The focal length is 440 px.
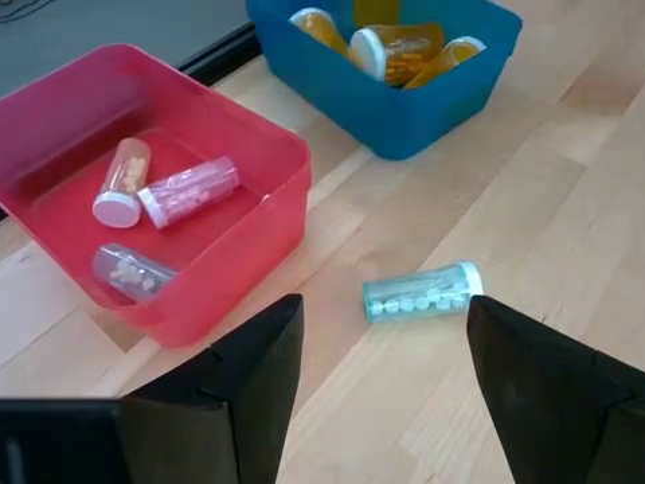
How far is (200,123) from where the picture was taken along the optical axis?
30.0 cm

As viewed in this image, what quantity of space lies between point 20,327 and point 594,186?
379 millimetres

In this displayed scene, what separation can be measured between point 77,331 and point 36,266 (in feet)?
0.199

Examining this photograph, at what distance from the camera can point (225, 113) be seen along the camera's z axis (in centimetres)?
27.2

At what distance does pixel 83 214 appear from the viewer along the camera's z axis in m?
0.302

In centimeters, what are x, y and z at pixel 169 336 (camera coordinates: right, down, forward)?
(-7.6, 4.8, 22.2)

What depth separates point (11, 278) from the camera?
0.908 ft

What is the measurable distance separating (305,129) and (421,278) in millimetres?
165

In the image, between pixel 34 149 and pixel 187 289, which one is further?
pixel 34 149

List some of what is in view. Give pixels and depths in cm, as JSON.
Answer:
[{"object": "small teal-tinted bottle", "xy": [419, 295], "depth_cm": 23.8}, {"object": "red bin", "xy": [221, 269], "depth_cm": 21.5}]

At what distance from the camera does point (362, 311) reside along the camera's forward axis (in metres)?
0.252

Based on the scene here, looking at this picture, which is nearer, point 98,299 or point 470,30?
point 98,299

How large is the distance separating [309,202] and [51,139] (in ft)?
0.573

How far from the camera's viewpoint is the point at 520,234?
276 mm

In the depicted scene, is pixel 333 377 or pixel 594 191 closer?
pixel 333 377

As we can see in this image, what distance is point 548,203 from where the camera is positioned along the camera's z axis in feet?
0.951

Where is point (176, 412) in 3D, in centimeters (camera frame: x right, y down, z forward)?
(-1.7, 2.0, 5.1)

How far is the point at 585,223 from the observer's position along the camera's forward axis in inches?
10.96
